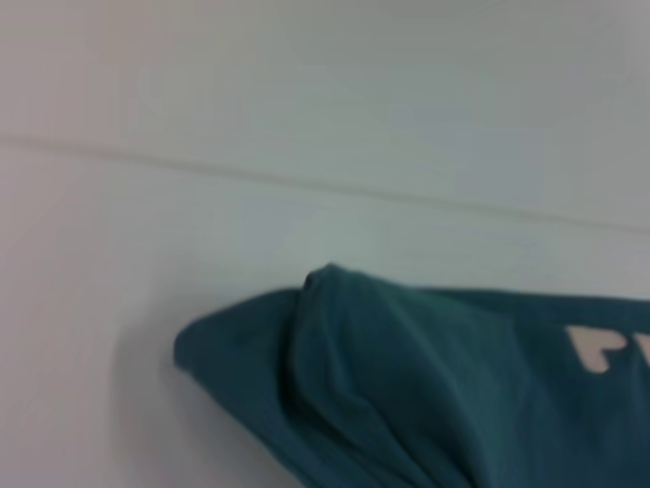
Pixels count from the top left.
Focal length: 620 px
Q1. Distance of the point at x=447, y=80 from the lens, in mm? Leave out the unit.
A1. 470

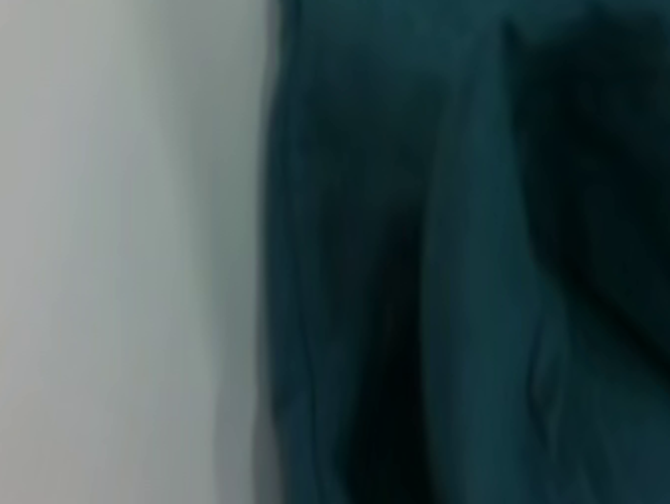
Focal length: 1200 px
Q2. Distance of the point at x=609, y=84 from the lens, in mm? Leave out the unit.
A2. 250

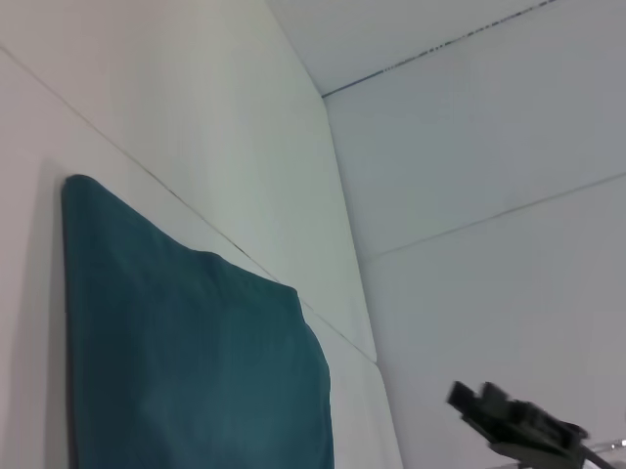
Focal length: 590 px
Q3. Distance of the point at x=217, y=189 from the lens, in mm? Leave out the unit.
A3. 572

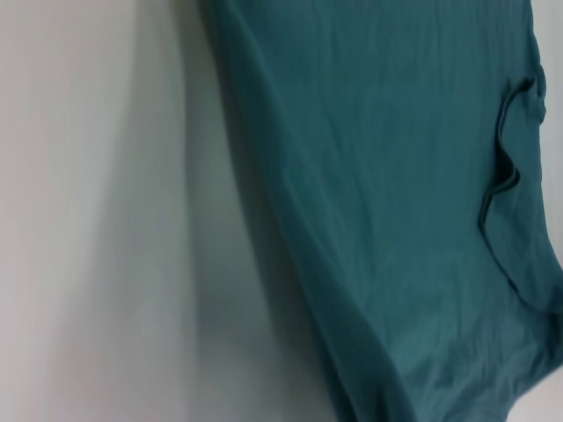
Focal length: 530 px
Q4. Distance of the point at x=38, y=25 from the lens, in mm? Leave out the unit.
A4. 170

